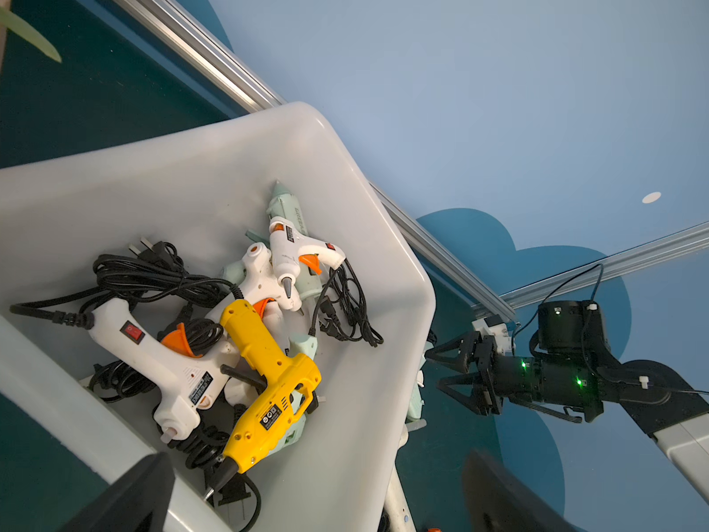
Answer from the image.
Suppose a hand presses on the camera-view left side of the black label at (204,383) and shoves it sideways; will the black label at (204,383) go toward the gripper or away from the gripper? toward the gripper
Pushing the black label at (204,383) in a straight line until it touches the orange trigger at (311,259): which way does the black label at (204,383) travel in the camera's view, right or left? right
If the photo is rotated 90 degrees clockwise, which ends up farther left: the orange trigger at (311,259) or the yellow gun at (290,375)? the yellow gun
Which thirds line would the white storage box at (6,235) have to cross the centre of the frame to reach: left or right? right
